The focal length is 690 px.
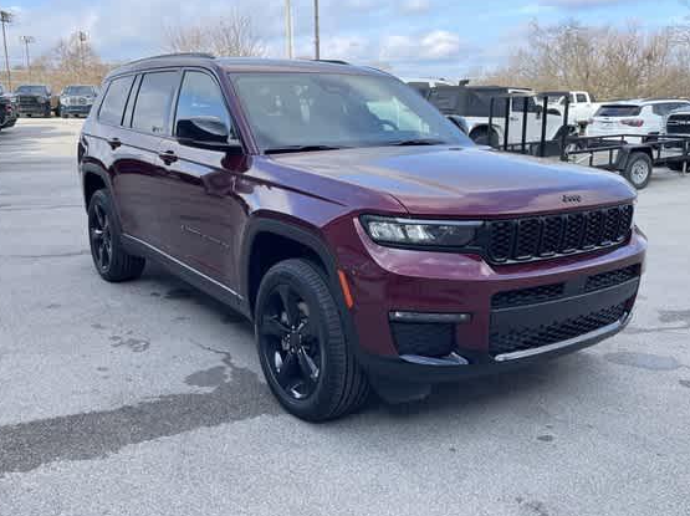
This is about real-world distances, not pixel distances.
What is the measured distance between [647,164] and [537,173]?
1085cm

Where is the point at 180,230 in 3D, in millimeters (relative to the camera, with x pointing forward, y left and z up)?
(4578, 1088, 182)

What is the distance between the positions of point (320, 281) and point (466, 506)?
1174mm

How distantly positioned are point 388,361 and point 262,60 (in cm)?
246

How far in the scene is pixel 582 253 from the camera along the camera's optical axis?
10.8 ft

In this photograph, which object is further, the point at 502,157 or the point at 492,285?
the point at 502,157

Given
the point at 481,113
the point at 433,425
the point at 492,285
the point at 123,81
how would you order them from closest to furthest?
the point at 492,285 < the point at 433,425 < the point at 123,81 < the point at 481,113

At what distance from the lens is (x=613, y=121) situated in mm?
18812

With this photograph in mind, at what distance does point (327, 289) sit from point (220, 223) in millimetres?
1107

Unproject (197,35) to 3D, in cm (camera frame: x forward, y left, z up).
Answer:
(3968, 852, 1283)

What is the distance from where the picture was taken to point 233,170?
12.5ft

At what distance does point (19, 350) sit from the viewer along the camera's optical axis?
4.45m

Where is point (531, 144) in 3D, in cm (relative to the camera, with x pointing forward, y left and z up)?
(1318, -361, 219)

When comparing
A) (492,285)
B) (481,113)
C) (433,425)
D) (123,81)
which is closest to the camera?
(492,285)

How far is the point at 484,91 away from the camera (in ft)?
54.8

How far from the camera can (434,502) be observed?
109 inches

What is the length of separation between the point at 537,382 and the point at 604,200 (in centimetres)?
117

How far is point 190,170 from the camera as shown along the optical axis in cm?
427

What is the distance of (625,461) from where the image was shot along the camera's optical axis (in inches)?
121

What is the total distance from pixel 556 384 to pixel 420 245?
5.04ft

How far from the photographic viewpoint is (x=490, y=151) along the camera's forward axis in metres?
4.20

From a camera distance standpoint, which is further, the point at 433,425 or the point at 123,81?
the point at 123,81

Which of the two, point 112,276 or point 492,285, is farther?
point 112,276
